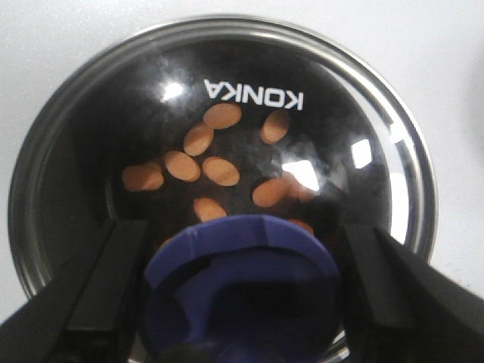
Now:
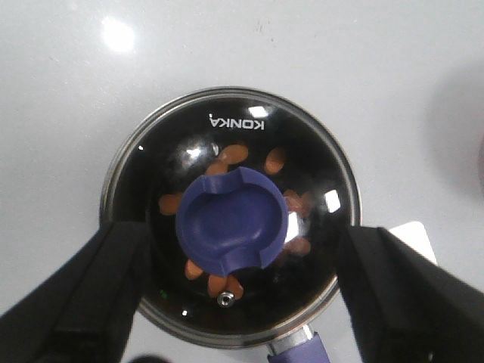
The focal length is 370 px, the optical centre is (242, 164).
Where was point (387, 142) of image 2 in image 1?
[416, 108]
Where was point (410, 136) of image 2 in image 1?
[446, 102]
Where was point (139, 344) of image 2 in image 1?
hidden
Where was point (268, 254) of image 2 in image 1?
hidden
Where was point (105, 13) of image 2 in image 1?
out of view
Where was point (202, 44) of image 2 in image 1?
out of view
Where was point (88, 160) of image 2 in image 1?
[27, 113]
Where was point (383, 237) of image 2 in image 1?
on the gripper
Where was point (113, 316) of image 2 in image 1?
on the gripper
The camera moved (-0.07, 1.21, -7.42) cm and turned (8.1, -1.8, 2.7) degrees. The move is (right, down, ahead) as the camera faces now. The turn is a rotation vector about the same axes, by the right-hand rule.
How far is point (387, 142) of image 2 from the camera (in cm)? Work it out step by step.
Same point in image 1: (416, 108)
Lens distortion: small
Corrected for the turn = (416, 108) rotated by (-8.1, 1.8, -2.7) degrees = (426, 152)
Parallax in x = 426 - 387 = 39 px
Pixels from centre = 426 - 242 = 184 px
Depth = (focal length × move right - pixels from centre × move ahead) / parallax = (370 × (-0.07) - 184 × (-7.42)) / 39 = (-25.9 - (-1365.28)) / 39 = 1339.38 / 39 = 34.3 cm
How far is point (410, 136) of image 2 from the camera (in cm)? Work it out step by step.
Same point in image 1: (446, 102)
Lens distortion: small
Corrected for the turn = (446, 102) rotated by (-8.1, 1.8, -2.7) degrees = (456, 144)
Parallax in x = 456 - 410 = 46 px
Pixels from centre = 456 - 242 = 214 px
Depth = (focal length × move right - pixels from centre × move ahead) / parallax = (370 × (-0.07) - 214 × (-7.42)) / 46 = (-25.9 - (-1587.88)) / 46 = 1561.98 / 46 = 34.0 cm
